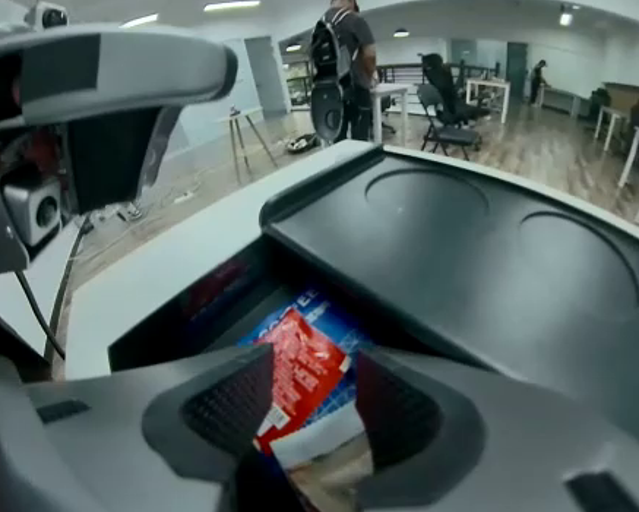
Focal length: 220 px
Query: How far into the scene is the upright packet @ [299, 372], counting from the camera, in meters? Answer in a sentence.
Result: The depth is 0.12 m.
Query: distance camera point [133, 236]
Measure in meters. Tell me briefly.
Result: Looks like 1.91 m.
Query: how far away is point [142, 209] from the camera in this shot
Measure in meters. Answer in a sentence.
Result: The depth is 2.35 m.
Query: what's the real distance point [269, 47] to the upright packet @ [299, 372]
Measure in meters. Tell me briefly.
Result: roughly 6.86 m
